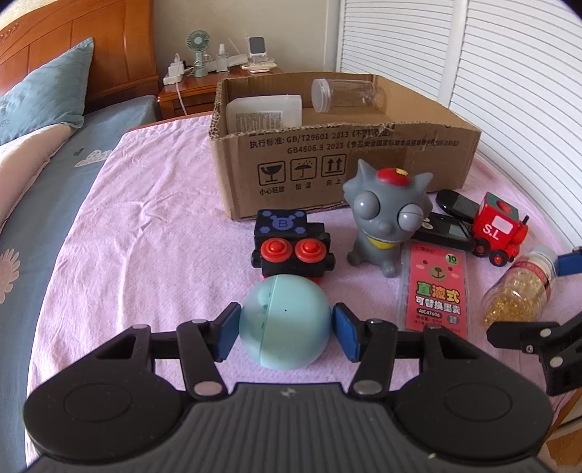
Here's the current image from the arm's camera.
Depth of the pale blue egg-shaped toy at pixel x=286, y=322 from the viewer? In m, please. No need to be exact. 0.12 m
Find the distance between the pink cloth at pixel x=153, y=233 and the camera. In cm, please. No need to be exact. 21 cm
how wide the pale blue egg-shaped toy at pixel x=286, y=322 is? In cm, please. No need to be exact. 5 cm
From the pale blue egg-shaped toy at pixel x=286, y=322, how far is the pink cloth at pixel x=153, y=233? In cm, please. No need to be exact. 15 cm
